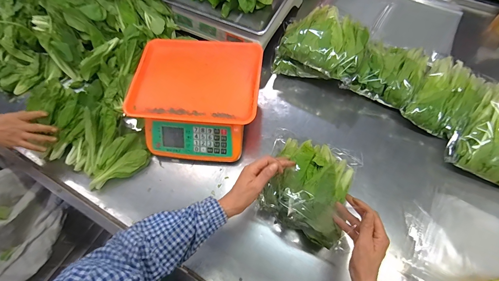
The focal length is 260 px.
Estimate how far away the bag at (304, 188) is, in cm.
53.3
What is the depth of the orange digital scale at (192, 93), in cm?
61.9
